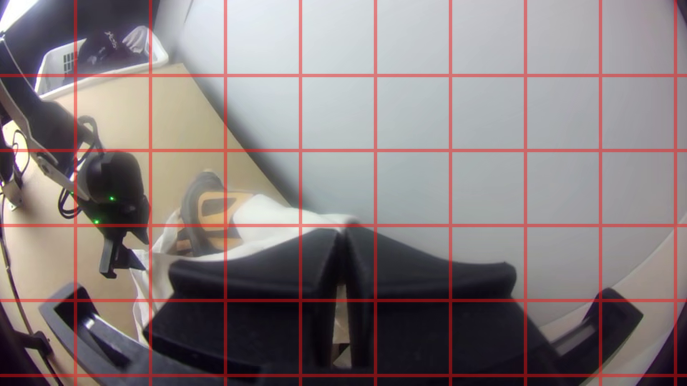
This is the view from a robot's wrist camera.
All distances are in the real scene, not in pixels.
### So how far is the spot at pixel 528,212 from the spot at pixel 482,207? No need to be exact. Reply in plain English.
Around 115 millimetres, point to point.

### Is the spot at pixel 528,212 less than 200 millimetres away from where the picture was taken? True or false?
False.

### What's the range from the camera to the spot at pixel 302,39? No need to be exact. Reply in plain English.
Somewhere near 570 millimetres.

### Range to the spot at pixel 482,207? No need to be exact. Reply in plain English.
484 millimetres.

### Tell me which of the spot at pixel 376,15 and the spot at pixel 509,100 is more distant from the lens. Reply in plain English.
Looks like the spot at pixel 376,15.

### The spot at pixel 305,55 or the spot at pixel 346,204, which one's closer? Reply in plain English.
The spot at pixel 305,55 sits closer.

